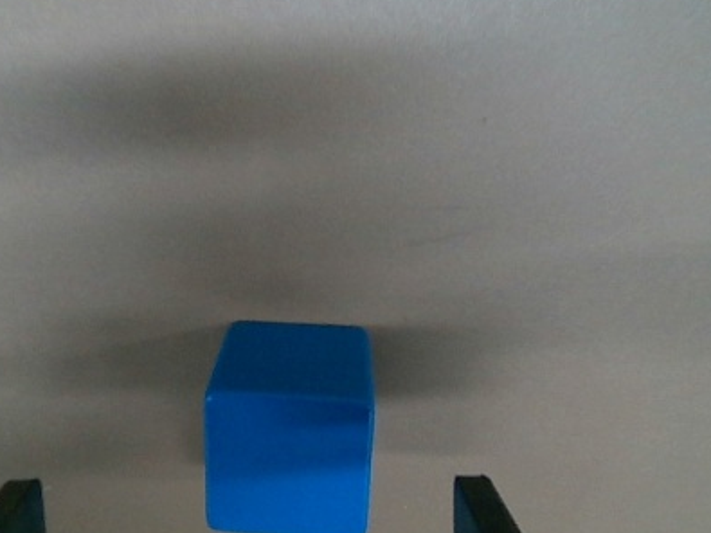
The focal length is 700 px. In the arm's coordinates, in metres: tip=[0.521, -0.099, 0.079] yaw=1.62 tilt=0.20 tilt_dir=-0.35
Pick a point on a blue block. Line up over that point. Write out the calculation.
Blue block: at (290, 425)
Going straight down, the gripper lands at: (270, 386)
Error right in the picture ≈ 0.006 m
Error up in the picture ≈ -0.010 m
Picture right, in the arm's axes = (cos(yaw), sin(yaw)) = (cos(1.62), sin(1.62)) = (-0.049, 0.999)
Picture up, in the arm's axes = (-sin(yaw), cos(yaw)) = (-0.999, -0.049)
Move = error right * picture right + error up * picture up = 0.006 * (-0.049, 0.999) + (-0.010) * (-0.999, -0.049) = (0.010, 0.006) m
Target = tip + move = (0.521, -0.099) + (0.010, 0.006) = (0.531, -0.093) m
Length of the move = sqrt(0.010^2 + 0.006^2) = 0.012 m
Already lined up (within 0.02 m)? 0.012 < 0.02, so yes
